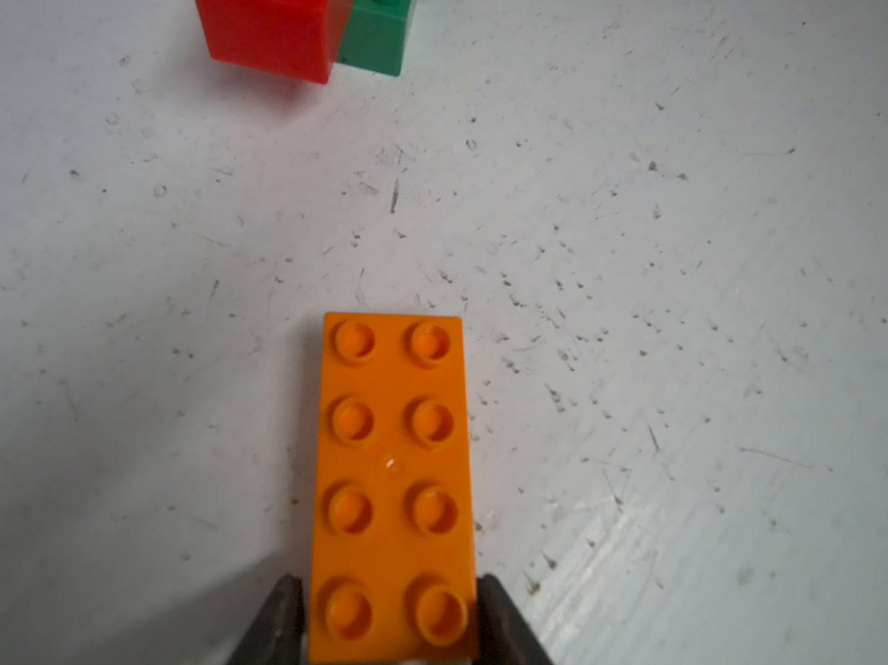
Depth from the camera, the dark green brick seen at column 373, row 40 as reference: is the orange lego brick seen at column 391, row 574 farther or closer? closer
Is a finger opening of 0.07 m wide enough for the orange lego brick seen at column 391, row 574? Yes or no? yes
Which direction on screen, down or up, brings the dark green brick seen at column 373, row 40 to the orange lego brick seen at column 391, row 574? down
